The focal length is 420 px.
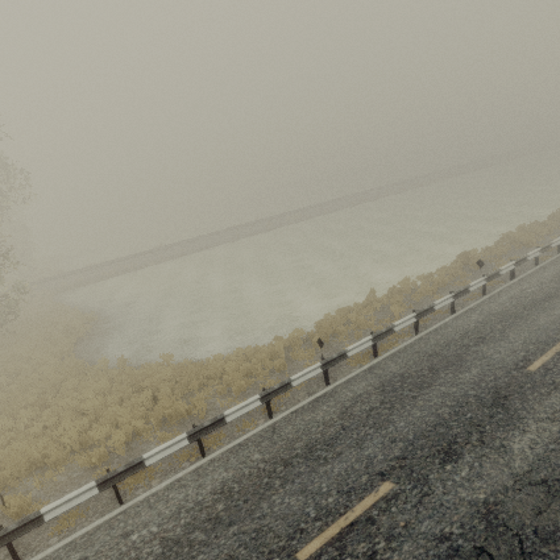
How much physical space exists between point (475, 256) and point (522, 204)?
18.4 meters

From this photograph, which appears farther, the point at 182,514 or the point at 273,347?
the point at 273,347

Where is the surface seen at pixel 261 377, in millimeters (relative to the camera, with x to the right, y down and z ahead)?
(-597, 3095, 12949)

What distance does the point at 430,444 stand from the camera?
27.4 feet

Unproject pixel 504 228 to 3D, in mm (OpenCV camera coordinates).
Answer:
(14604, -3209, 28486)

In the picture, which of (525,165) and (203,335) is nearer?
(203,335)

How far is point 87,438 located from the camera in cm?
1119

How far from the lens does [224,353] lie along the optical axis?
53.0ft

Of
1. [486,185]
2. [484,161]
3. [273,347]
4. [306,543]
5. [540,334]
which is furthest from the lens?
[484,161]

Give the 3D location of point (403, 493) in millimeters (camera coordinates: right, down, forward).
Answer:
(2190, 3812, 7247)

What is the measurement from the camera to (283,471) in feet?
27.5

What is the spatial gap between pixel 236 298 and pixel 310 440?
15345mm

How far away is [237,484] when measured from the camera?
825 cm

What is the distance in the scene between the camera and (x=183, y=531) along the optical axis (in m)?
7.27

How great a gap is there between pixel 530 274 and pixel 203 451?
14556 mm

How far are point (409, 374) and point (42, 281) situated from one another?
3466 cm

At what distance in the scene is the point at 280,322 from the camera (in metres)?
19.0

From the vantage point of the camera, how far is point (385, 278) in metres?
22.8

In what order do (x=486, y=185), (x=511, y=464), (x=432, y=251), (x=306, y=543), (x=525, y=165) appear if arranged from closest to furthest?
(x=306, y=543) < (x=511, y=464) < (x=432, y=251) < (x=486, y=185) < (x=525, y=165)

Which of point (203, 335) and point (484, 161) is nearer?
point (203, 335)

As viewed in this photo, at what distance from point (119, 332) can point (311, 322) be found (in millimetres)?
10129
